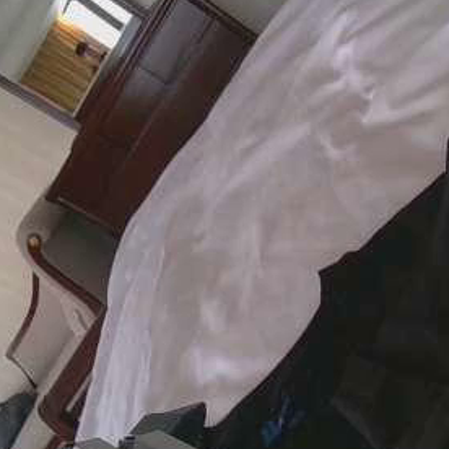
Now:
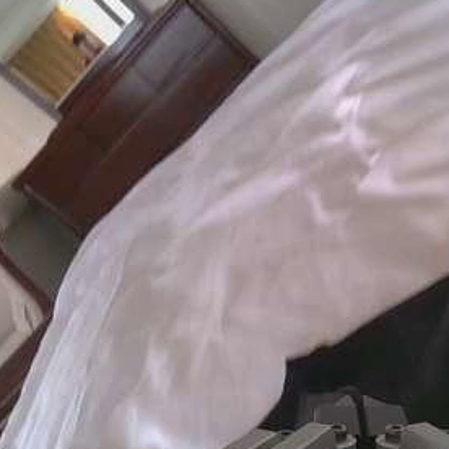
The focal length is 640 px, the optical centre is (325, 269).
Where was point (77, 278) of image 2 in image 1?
[124, 266]
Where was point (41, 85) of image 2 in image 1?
[55, 99]
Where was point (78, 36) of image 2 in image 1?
[81, 46]
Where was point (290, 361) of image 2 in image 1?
[323, 272]
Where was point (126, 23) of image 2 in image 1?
[124, 24]
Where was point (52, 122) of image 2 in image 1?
[73, 133]
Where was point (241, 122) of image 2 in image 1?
[250, 93]
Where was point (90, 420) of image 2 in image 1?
[160, 372]
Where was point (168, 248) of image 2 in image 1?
[202, 217]
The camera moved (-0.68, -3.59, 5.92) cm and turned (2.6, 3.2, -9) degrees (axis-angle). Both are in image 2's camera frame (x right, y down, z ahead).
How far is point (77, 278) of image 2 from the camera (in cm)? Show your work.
In image 1: (124, 266)
Lens distortion: small
Without the rotation = (124, 266) rotated by (-2.6, -3.2, 9) degrees = (85, 260)
Shift in y = 260 - 278 = -18 px
Pixels from centre = 260 - 269 = -9 px
Depth = (focal length · move down - pixels from centre · move ahead) / shift = (640 · (-3.59) - (-9) · 5.92) / (-18) = (-2297.6 - (-53.28)) / (-18) = -2244.32 / (-18) = 124.7 cm
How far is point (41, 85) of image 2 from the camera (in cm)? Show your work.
In image 1: (55, 99)
Lens distortion: small
Without the rotation = (55, 99) rotated by (-2.6, -3.2, 9) degrees = (44, 83)
Shift in x = 44 - 41 = 3 px, too small to triangulate
Estimated depth ≈ 303.9 cm
